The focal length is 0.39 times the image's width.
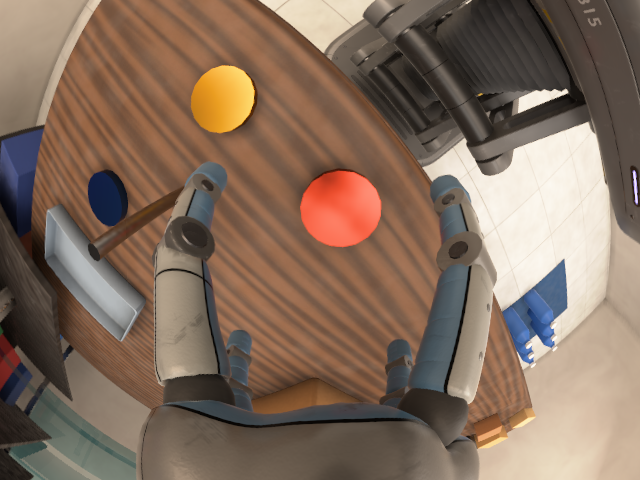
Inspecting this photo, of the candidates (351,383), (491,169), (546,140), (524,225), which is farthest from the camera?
(524,225)

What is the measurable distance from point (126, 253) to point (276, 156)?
244mm

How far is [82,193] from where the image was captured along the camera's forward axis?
221 mm

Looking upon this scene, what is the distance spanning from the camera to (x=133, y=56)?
15.1 cm

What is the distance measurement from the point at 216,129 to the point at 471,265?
206mm

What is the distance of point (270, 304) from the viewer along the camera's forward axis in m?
0.28

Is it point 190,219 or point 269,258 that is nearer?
point 190,219

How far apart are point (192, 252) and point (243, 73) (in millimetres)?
175

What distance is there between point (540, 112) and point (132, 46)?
0.47 m

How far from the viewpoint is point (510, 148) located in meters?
0.22

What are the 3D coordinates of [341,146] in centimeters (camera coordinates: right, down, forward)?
(1.8, -7.8, 19.7)

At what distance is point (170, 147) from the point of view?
0.20 metres

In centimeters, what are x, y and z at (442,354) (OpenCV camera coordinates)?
(2.5, 2.3, 4.2)

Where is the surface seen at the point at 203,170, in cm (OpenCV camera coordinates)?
(-4.6, -2.7, 8.7)

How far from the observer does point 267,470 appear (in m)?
0.02

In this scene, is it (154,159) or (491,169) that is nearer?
(154,159)

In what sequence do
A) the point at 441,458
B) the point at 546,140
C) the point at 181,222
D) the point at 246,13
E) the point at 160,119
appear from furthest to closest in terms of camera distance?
the point at 546,140
the point at 160,119
the point at 246,13
the point at 181,222
the point at 441,458

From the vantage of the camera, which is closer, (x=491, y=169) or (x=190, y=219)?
(x=190, y=219)

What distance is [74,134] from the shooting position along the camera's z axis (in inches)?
7.23

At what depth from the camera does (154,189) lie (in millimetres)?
218

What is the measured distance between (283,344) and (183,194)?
0.28 meters

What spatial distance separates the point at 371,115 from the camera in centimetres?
18.5

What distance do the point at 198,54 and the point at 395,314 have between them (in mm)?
346
